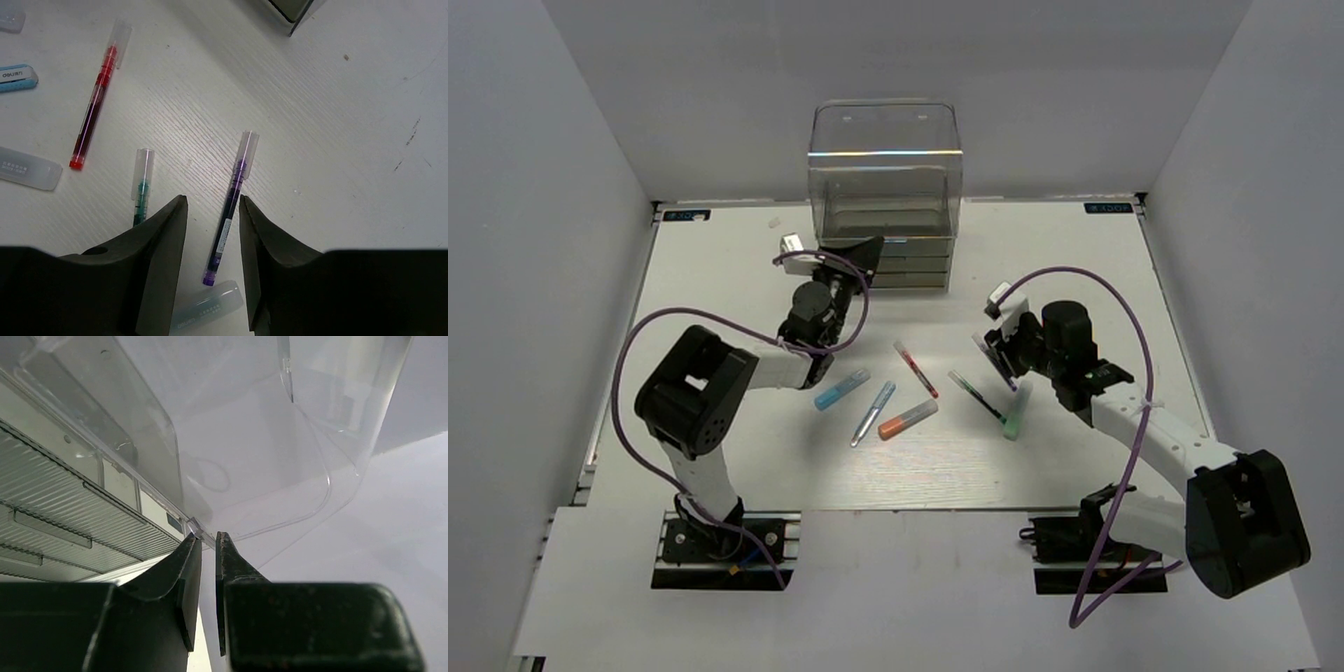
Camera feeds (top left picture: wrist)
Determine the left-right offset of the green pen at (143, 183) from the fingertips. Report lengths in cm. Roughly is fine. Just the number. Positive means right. -6
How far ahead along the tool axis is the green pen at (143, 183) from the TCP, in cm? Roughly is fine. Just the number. 6
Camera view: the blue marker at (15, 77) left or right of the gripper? left
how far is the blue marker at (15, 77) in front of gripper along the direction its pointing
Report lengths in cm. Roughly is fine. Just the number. 12
